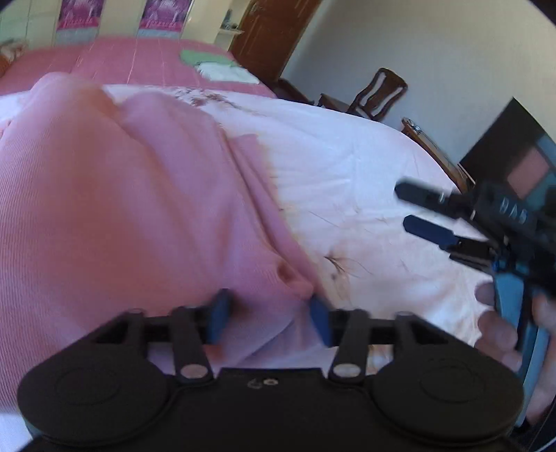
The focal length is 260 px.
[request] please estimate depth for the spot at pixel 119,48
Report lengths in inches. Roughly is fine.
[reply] 36 inches
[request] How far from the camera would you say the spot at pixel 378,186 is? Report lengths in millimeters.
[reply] 353 millimeters
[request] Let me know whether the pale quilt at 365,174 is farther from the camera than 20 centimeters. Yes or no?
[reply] Yes
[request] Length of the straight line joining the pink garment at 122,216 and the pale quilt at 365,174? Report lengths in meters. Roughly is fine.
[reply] 0.33 meters
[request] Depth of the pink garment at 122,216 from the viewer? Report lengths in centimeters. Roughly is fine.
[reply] 13 centimeters
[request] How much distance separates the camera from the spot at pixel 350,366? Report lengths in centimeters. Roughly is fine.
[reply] 6 centimeters
